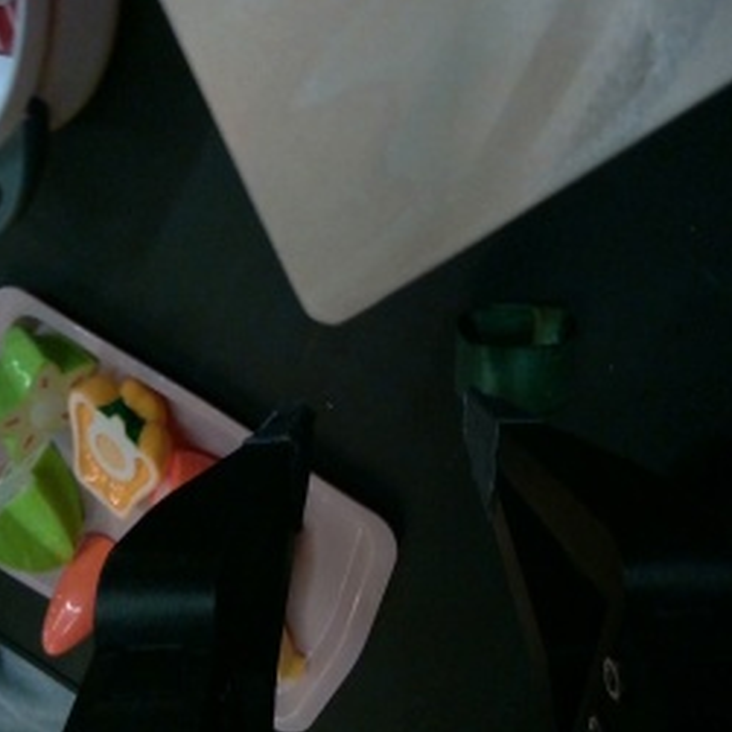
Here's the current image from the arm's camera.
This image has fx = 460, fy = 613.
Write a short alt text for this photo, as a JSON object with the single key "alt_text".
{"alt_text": "A black two-fingered gripper over a dark table with a pale board, a tray of toy food and a small green object."}
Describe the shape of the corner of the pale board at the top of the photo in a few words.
Slightly rounded, roughly right-angled
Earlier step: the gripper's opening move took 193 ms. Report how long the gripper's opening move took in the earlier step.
193 ms
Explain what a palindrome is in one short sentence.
A palindrome is a word or phrase that reads the same forwards and backwards.
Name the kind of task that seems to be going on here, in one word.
Grasping
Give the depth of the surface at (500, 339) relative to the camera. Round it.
approx. 0.18 m
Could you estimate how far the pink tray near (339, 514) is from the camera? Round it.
approx. 0.21 m
